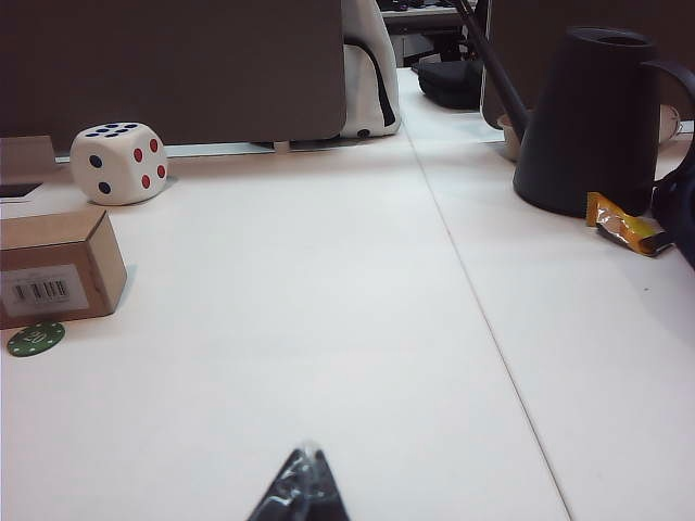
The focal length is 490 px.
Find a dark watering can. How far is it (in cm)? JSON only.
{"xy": [592, 118], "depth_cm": 47.6}
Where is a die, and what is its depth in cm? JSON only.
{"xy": [118, 162], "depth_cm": 56.2}
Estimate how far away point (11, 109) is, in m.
0.692
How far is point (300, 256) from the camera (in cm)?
46.6
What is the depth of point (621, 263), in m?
0.433
